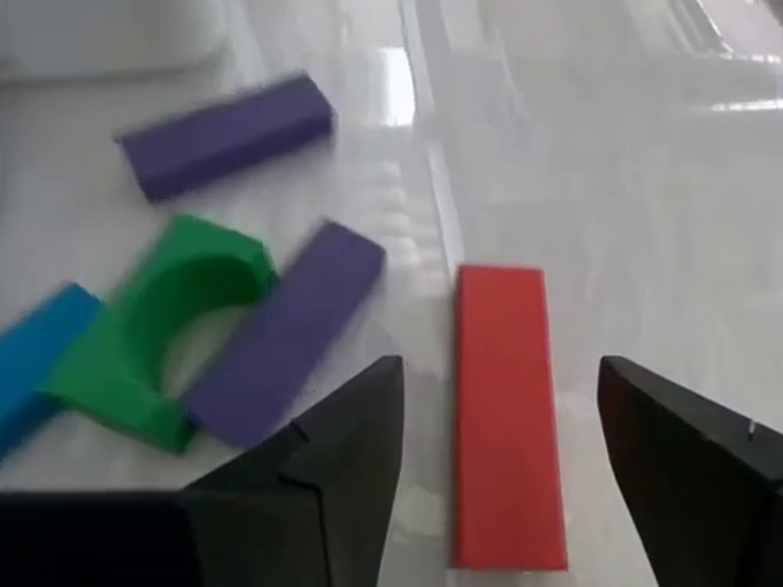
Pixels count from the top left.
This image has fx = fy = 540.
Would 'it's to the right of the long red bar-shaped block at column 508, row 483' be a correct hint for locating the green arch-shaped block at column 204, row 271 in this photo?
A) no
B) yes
A)
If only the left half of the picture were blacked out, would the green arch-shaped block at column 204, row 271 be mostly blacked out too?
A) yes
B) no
A)
